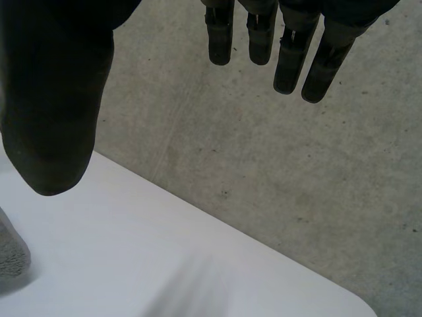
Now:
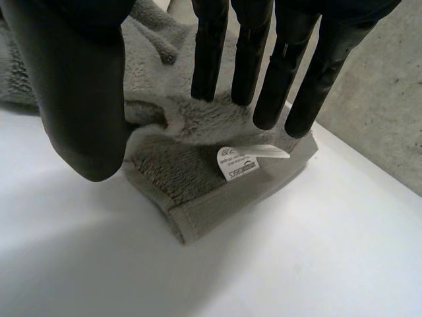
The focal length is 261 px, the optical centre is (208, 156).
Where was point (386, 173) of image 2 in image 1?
[208, 217]
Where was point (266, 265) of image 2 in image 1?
out of view
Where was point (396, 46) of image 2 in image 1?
[193, 126]
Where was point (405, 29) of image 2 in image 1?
[195, 115]
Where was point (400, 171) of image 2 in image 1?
[218, 212]
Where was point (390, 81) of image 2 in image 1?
[196, 150]
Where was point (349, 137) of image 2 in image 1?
[182, 193]
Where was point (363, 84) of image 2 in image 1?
[181, 154]
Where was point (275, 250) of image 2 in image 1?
out of view
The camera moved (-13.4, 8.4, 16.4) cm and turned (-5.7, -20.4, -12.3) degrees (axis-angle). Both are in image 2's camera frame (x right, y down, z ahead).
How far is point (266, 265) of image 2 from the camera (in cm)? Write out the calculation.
In image 1: out of view, so can't triangulate
Estimated depth ≈ 21.5 cm
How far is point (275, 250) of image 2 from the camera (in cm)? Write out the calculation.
In image 1: out of view, so can't triangulate
Estimated depth ≈ 23.1 cm
